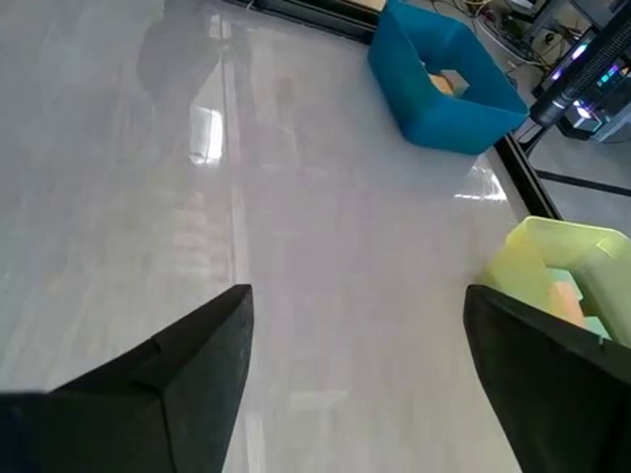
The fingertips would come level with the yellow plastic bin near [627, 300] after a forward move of 21.8 centimetres.
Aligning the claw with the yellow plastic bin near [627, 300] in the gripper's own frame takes 25.4 centimetres right and 12.0 centimetres down.
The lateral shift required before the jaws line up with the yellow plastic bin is 25.4 centimetres right.
